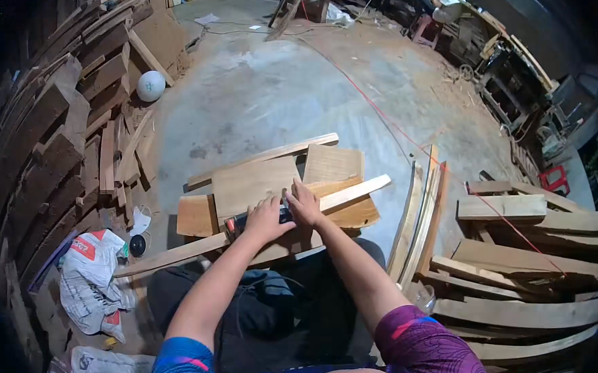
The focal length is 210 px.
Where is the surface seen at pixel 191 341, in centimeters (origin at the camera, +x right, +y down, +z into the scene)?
(-16.8, 23.6, 22.5)

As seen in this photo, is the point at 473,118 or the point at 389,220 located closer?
the point at 389,220

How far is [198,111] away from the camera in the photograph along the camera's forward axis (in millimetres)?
950

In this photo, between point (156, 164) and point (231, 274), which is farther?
point (156, 164)

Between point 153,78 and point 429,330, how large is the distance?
55.06 inches

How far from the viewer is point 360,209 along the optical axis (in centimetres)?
70.4

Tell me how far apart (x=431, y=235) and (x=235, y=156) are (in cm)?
90.5

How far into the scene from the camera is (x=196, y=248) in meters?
0.54

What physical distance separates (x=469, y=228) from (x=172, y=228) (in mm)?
1370

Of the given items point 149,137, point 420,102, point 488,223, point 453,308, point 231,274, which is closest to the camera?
point 231,274

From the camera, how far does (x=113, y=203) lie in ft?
2.09

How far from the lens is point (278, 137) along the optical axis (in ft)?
2.99

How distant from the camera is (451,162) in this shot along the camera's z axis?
99.6cm

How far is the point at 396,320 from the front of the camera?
9.64 inches

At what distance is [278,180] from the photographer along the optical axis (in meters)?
0.70

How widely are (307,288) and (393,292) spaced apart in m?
0.24

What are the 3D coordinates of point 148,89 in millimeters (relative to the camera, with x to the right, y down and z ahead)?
(-818, -532, 828)

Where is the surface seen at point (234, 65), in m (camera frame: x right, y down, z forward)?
(-0.415, -0.775, 1.138)

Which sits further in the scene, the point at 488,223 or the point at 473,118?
the point at 473,118

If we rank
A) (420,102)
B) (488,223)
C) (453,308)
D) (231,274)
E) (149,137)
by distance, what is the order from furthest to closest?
1. (420,102)
2. (149,137)
3. (488,223)
4. (453,308)
5. (231,274)

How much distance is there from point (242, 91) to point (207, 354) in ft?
3.75

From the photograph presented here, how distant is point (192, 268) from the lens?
2.136 ft

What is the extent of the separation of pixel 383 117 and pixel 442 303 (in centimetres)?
98.2
